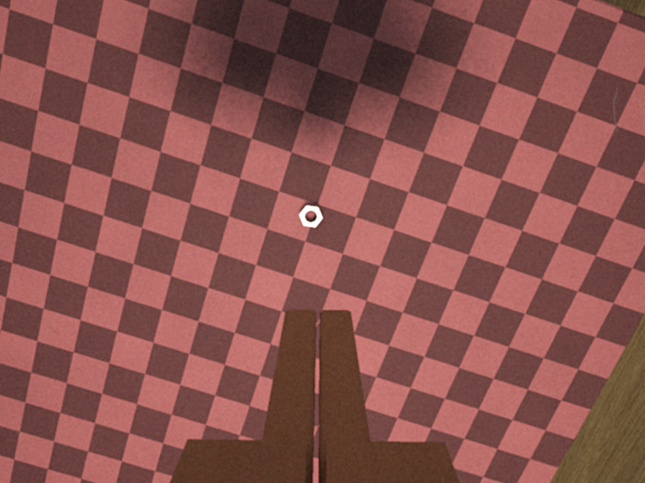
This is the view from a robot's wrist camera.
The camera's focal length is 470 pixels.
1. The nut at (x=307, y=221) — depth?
About 12 inches
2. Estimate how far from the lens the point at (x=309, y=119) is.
About 11 inches
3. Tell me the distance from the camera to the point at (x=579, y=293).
About 12 inches
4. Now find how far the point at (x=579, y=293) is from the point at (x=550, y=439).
About 4 inches
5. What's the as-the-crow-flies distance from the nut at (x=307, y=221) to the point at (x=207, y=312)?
About 4 inches
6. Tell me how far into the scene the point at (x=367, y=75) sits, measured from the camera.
About 11 inches
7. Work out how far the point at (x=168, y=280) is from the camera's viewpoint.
About 12 inches
